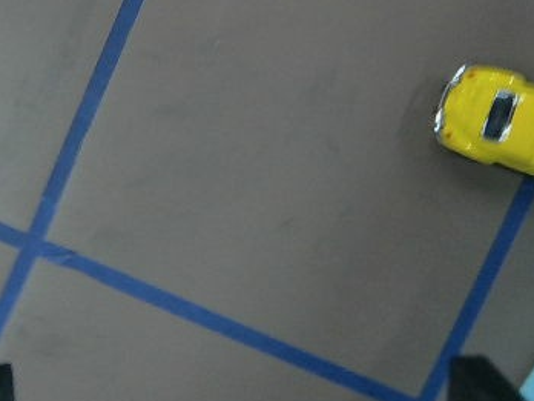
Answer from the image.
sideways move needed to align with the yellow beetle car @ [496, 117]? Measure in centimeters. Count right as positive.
14.8
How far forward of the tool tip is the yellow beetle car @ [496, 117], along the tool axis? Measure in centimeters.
19.8
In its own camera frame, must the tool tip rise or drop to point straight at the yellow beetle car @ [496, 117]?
up
